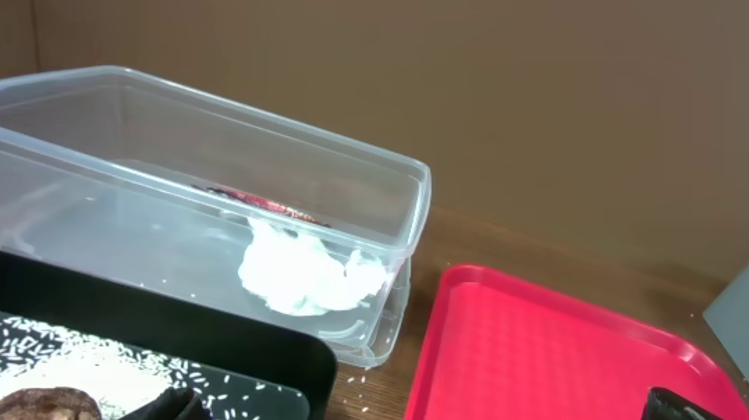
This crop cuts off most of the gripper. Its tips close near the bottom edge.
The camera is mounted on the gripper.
Euclidean distance, fingertips → the black tray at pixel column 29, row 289? about 30.1 centimetres
